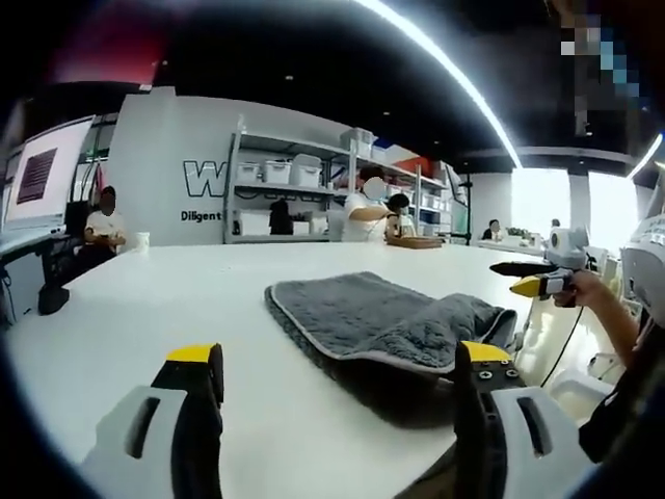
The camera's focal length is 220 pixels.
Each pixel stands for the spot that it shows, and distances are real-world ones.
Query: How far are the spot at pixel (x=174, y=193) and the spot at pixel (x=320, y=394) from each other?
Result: approximately 102.4 inches
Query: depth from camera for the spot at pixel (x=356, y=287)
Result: approximately 14.0 inches
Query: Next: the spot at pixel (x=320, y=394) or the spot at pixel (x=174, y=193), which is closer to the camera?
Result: the spot at pixel (x=320, y=394)
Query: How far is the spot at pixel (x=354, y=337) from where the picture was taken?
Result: approximately 8.3 inches
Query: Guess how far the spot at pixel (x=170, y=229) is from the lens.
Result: approximately 76.2 inches
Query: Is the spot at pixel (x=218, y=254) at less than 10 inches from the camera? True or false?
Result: false
